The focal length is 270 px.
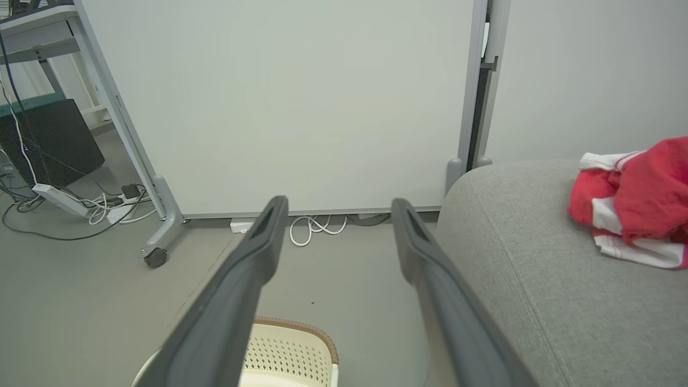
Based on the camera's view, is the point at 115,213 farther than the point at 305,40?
Yes

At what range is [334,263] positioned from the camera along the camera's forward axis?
77.2 cm

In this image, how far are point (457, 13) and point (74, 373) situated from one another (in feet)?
3.874

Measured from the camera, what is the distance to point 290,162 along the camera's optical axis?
2.612ft

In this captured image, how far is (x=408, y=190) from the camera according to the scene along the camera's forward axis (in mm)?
808

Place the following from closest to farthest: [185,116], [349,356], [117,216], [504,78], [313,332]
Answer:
[313,332] → [349,356] → [504,78] → [185,116] → [117,216]

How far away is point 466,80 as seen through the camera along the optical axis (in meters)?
0.634

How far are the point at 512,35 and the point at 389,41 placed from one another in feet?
0.904

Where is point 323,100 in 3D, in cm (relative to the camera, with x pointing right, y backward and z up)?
(-4.7, -69.2, 24.2)

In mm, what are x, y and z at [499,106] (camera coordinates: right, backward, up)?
(403, -657, 220)

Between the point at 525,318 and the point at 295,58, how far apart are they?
671mm

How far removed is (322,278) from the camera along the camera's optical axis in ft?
2.393

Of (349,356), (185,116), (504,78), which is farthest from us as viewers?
(185,116)

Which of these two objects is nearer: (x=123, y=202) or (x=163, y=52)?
(x=163, y=52)

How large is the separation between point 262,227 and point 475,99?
0.728 m

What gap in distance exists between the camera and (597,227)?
0.258 metres

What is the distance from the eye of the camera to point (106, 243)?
3.185 ft

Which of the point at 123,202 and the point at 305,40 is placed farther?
the point at 123,202

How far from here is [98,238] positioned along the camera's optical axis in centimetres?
100.8

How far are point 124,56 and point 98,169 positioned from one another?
165.5 centimetres

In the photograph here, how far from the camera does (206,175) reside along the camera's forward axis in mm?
848

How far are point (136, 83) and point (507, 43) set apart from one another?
3.166 feet

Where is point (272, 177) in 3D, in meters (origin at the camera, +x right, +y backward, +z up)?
(-0.219, -0.829, 0.048)
